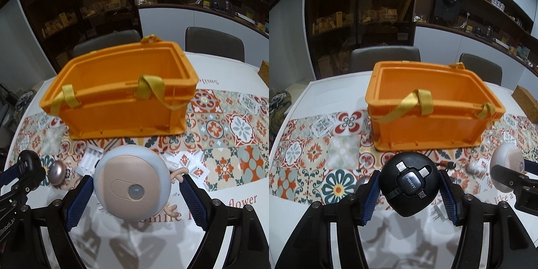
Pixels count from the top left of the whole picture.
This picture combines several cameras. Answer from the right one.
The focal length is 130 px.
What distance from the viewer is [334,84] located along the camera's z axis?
49.9 cm

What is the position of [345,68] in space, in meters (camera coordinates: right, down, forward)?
(-0.539, -0.615, 0.984)

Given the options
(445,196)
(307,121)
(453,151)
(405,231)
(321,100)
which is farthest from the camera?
(321,100)

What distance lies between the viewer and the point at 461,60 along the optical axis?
577 mm

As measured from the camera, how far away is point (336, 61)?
35.78 inches

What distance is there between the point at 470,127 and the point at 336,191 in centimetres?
33.5

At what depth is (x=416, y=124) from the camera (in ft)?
0.80

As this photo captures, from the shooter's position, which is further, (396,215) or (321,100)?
(321,100)

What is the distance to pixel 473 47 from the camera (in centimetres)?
80.1

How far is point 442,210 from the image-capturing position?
0.671 feet

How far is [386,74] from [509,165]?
340 millimetres

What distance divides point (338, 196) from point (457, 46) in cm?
119.7

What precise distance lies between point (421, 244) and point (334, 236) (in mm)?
181

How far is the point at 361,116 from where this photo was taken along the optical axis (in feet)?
1.22

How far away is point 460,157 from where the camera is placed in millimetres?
306

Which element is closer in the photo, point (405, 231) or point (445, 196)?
point (445, 196)

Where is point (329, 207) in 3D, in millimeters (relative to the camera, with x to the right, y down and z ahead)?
(-50, 48, 64)
